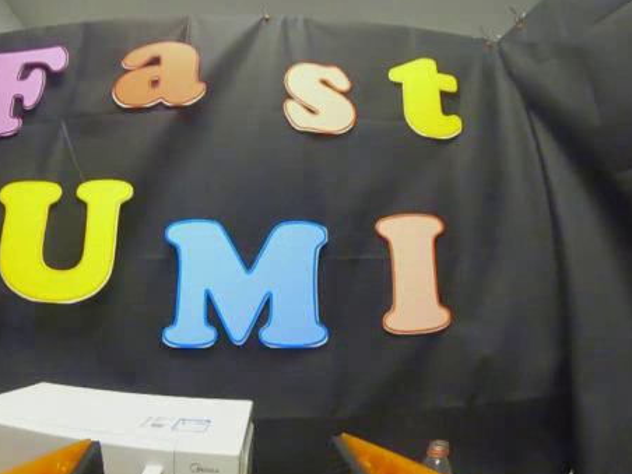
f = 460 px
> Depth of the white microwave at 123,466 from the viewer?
40.7 cm
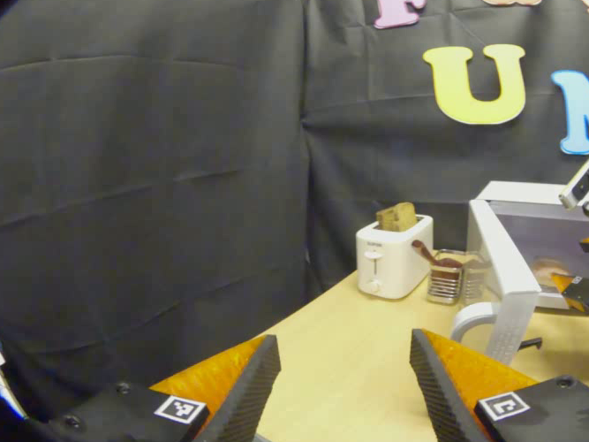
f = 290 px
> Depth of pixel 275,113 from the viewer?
90.9 cm
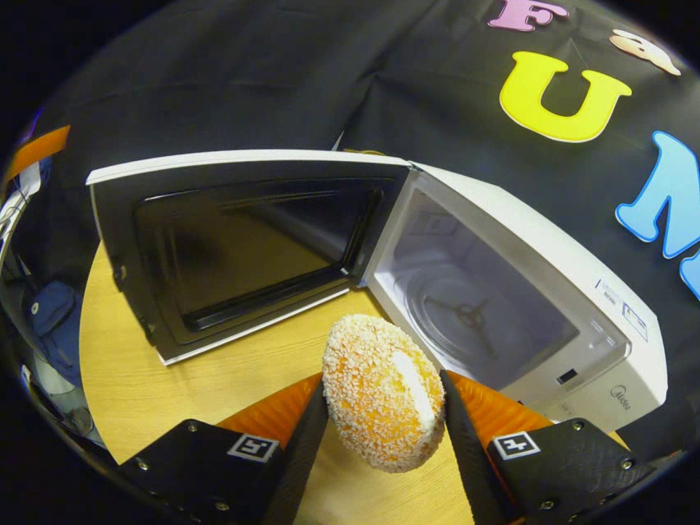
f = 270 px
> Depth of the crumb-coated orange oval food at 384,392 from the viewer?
10.4 cm
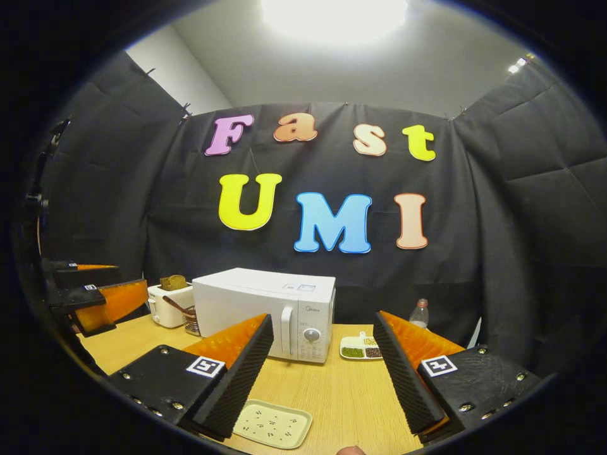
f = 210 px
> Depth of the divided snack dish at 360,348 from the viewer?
50.4 cm
